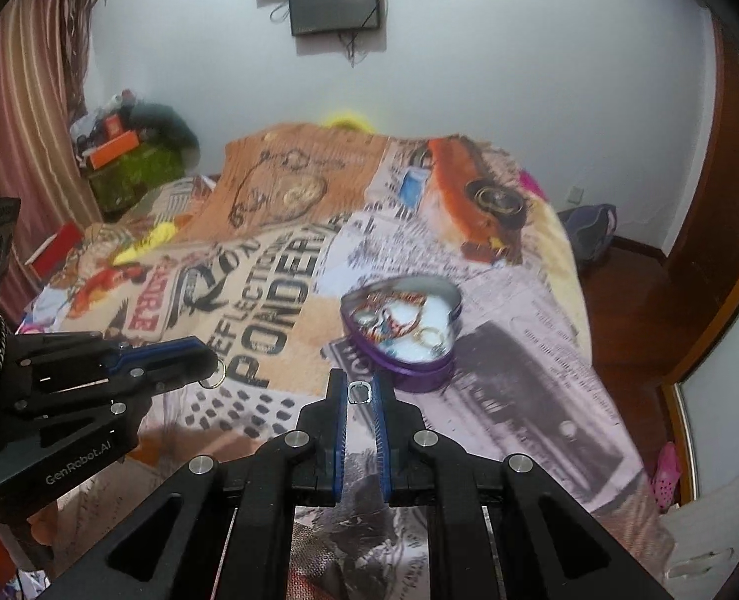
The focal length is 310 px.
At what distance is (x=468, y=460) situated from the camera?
6.9 cm

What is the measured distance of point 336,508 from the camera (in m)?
0.147

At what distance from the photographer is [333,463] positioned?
0.071 meters

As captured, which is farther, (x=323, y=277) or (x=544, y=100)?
(x=544, y=100)

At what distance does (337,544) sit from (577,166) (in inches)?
67.87

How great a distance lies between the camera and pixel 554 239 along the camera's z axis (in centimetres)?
54.4

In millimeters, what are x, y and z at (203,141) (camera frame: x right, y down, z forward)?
(-931, -911, 1394)

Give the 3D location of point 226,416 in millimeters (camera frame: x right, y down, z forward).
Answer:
(-104, 86, 196)

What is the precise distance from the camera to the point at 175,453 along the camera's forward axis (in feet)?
0.536

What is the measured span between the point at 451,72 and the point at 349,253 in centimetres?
124.5

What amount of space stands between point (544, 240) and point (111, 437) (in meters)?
0.667

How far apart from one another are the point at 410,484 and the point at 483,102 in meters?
1.487

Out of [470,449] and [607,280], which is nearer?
[470,449]

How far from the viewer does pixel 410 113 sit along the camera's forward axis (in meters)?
1.211

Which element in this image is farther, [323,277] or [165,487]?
[323,277]

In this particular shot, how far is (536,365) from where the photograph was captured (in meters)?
0.212

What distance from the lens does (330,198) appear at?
1.803ft

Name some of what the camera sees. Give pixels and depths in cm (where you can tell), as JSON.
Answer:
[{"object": "orange box", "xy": [116, 149], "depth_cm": 97.4}, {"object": "dark screen", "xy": [334, 5]}, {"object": "silver ring", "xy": [359, 392]}]
